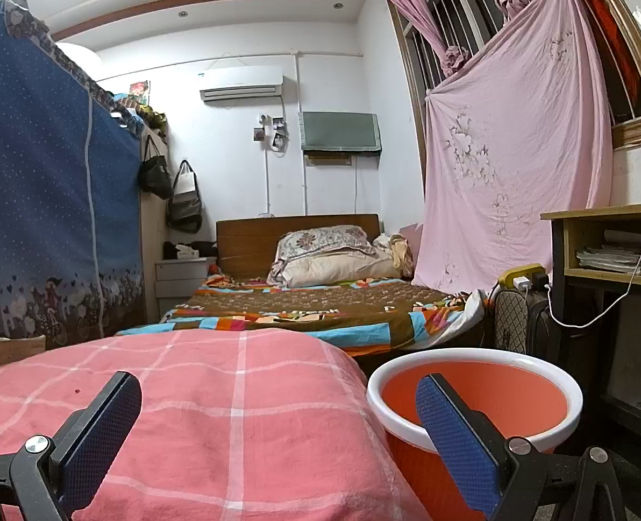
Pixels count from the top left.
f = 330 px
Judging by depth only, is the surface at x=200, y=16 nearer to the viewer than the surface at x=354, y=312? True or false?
False
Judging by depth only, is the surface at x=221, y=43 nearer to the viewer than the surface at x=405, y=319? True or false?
False
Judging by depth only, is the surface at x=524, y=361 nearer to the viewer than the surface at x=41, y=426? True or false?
False
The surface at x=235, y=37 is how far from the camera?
2.81 meters
